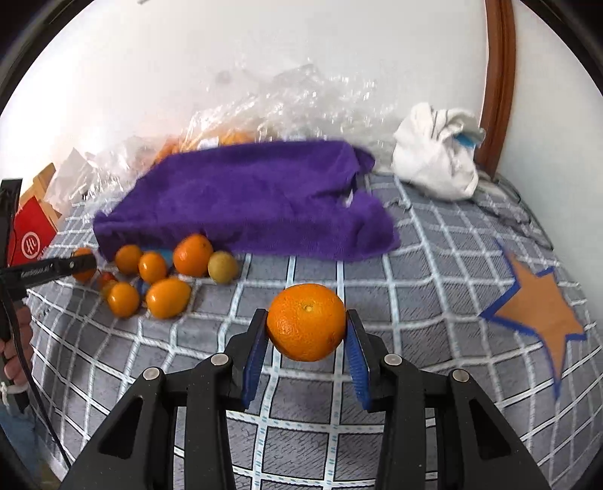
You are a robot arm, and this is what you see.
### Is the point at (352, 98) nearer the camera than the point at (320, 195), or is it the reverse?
The point at (320, 195)

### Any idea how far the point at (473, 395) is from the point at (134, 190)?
42.2 cm

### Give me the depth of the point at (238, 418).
11.5 cm

